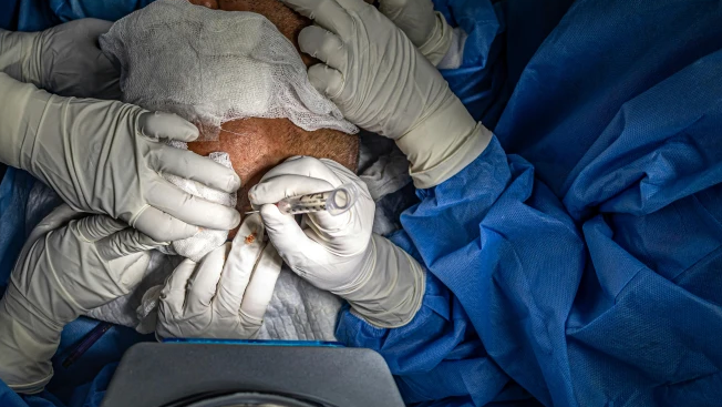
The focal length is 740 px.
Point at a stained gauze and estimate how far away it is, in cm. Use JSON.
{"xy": [215, 69], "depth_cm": 44.7}
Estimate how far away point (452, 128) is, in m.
0.497
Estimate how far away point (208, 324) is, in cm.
51.3
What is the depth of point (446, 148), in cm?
49.7
